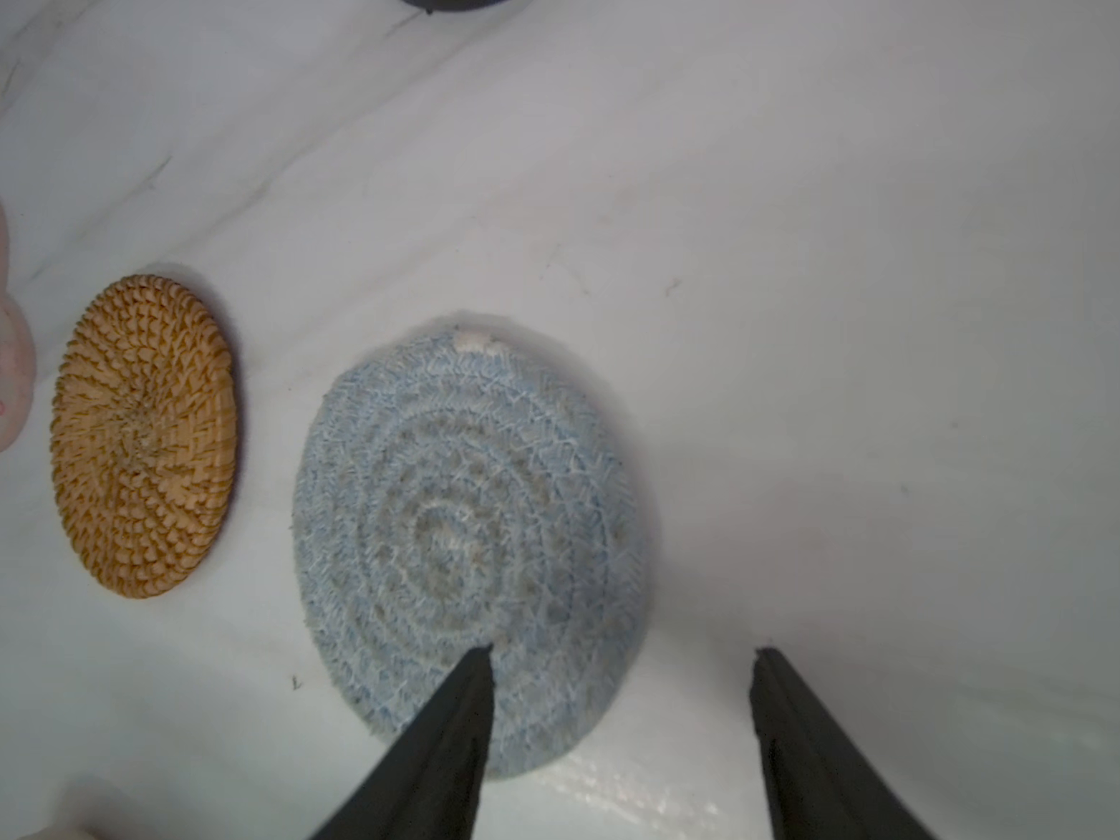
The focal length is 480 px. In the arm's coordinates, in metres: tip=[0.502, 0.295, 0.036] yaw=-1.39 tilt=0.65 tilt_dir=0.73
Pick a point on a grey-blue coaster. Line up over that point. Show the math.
Grey-blue coaster: at (470, 536)
Going straight down, the gripper lands at: (633, 655)
Offset right in the image ~ -0.042 m
Offset up in the image ~ 0.022 m
Image right, in the arm's axes = (cos(yaw), sin(yaw)) = (cos(-1.39), sin(-1.39)) = (0.180, -0.984)
Image up, in the arm's axes = (-sin(yaw), cos(yaw)) = (0.984, 0.180)
Move = offset right * image right + offset up * image up = -0.042 * (0.180, -0.984) + 0.022 * (0.984, 0.180) = (0.014, 0.045) m
New position = tip + move = (0.502, 0.295) + (0.014, 0.045) = (0.516, 0.340) m
Distance to move = sqrt(0.014**2 + 0.045**2) = 0.047 m
Lined up already (within 0.02 m)? 0.047 >= 0.02, so no
